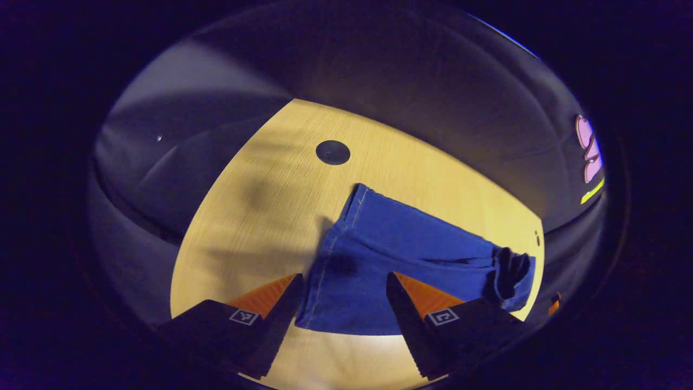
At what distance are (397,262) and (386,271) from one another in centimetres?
1.8

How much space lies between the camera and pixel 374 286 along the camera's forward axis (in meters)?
0.179

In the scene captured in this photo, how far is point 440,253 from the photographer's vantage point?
0.204m

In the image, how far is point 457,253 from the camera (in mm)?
205

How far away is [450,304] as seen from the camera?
0.075m

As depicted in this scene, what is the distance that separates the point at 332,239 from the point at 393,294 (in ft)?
0.330

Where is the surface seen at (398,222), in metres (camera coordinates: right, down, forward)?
(0.068, 0.037, 0.216)

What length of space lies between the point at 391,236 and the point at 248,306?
0.586ft

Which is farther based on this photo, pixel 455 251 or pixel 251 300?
pixel 455 251

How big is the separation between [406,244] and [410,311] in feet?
0.430

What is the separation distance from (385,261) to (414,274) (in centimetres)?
4.6

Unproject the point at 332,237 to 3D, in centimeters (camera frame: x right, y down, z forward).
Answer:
(-1.6, 5.2, 19.5)

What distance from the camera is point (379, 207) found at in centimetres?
22.0

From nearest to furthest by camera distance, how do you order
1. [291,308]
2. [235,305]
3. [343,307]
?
[235,305], [291,308], [343,307]

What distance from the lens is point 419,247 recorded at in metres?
0.205

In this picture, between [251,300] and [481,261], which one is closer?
[251,300]

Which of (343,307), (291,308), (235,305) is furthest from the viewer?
(343,307)

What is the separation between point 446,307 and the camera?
7.1 cm

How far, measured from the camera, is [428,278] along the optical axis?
0.187 m

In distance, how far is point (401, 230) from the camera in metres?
0.212

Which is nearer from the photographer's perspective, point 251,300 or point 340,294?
point 251,300

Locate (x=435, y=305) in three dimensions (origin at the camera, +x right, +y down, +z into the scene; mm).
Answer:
(56, 76, 77)

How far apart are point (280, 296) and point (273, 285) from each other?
0.018m
